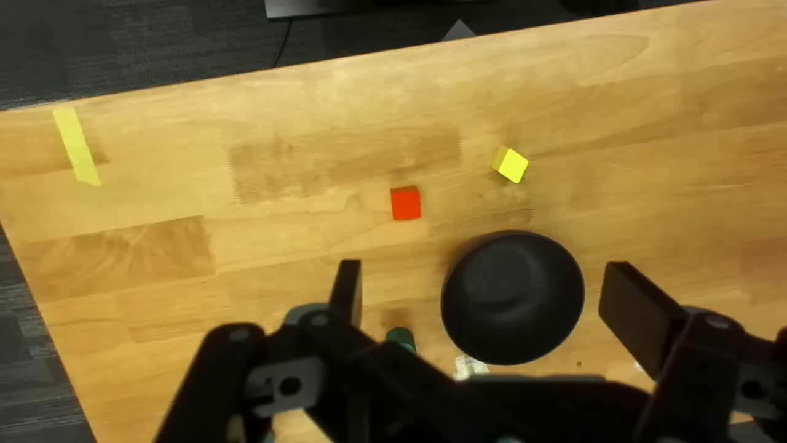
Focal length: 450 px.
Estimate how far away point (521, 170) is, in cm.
50.9
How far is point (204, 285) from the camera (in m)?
0.57
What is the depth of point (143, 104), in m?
0.50
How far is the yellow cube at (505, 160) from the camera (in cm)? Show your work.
Real size ~ 4.0 cm
Edges: (495, 154), (523, 173)
Apparent size = sqrt((523 - 495)**2 + (173 - 154)**2) = 34 px
Depth = focal length * real size / apparent size = 450 * 4.0 / 34 = 52.9 cm
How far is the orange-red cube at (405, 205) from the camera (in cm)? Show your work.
Real size ~ 3.8 cm
Edges: (404, 187), (407, 219)
Apparent size = sqrt((407 - 404)**2 + (219 - 187)**2) = 32 px
Depth = focal length * real size / apparent size = 450 * 3.8 / 32 = 53.4 cm
